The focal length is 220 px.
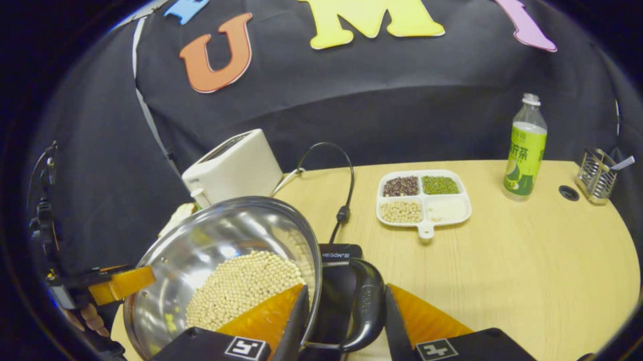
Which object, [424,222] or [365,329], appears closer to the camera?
[365,329]

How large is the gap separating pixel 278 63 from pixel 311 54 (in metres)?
0.10

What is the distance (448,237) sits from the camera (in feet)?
0.86

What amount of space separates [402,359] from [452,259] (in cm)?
22.8

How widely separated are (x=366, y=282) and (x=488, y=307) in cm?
18.1

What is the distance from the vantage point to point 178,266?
0.22 meters

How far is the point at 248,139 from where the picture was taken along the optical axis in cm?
44.4

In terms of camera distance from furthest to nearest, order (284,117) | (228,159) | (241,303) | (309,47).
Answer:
1. (284,117)
2. (309,47)
3. (228,159)
4. (241,303)

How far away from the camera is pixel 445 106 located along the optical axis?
477 mm

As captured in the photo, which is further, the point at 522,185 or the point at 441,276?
the point at 522,185

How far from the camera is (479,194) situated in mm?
314

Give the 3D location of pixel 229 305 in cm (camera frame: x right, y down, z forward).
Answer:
(-10.2, 14.3, 17.6)

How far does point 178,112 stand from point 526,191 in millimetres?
996

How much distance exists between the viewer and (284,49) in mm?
503

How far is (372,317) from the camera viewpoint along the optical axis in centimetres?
9.5

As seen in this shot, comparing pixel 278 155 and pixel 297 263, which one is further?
pixel 278 155

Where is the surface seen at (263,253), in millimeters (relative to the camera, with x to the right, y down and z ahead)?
(-69, 93, 229)

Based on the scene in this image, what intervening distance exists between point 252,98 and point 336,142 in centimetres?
30.4

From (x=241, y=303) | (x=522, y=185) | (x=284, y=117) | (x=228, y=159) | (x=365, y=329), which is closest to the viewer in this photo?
(x=365, y=329)

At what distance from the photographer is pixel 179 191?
2.357 feet

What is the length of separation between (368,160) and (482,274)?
486 millimetres

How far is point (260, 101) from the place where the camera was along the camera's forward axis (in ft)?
1.97

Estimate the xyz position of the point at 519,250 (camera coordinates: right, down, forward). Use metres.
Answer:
(0.271, 0.100, 0.187)
